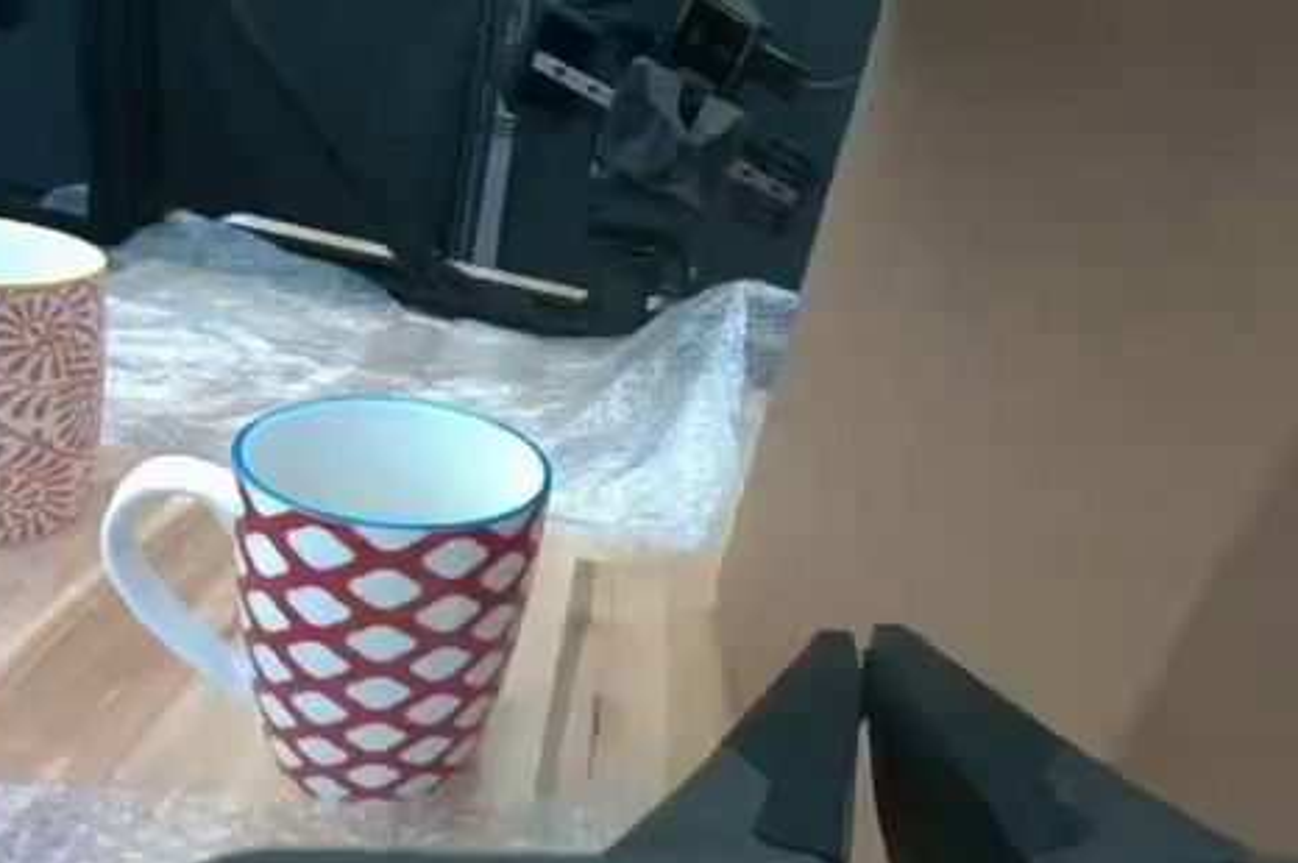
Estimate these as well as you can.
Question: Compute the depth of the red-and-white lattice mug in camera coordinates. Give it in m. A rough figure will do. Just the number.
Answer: 0.23

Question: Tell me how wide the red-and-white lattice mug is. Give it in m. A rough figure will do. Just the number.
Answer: 0.11

